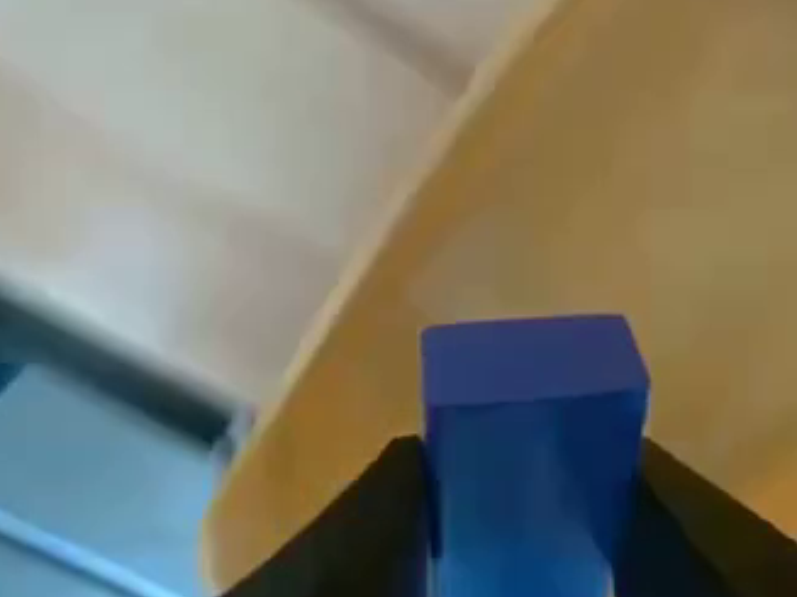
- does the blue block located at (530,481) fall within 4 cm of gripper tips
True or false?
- true
